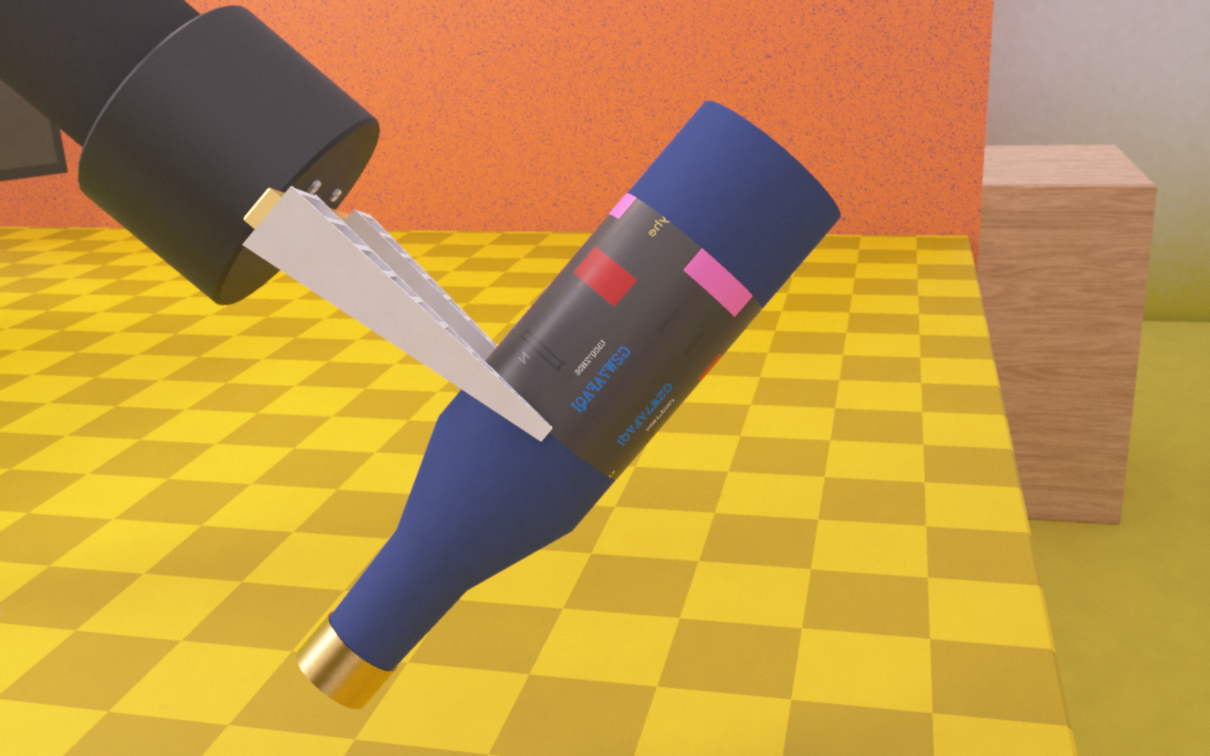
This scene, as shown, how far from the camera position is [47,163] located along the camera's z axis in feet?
4.22

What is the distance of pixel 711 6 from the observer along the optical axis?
47.18 inches

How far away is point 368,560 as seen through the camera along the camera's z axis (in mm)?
611

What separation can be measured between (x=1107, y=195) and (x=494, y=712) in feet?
5.93

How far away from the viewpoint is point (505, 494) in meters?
0.38

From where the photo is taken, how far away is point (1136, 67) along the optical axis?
3.11 m

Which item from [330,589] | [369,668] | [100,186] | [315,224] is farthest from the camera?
[330,589]

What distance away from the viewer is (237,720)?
48.6 cm

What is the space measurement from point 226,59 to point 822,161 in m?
0.93

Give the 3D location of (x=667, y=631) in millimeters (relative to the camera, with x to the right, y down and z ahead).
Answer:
(28, 112, 535)

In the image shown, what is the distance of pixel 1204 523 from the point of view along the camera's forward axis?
218.3cm

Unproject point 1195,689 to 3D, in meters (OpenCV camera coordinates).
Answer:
(0.833, 0.439, 1.709)

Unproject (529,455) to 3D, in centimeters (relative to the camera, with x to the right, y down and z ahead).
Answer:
(-2.4, 2.4, 38.2)

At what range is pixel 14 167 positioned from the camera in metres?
1.27

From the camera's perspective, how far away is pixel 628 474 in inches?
27.46

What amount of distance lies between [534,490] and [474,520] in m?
0.02

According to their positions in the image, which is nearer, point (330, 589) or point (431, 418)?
point (330, 589)

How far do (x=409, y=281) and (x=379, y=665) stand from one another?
5.33 inches

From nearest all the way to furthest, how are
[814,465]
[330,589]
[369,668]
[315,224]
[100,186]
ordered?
[315,224]
[100,186]
[369,668]
[330,589]
[814,465]

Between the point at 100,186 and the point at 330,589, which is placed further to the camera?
the point at 330,589
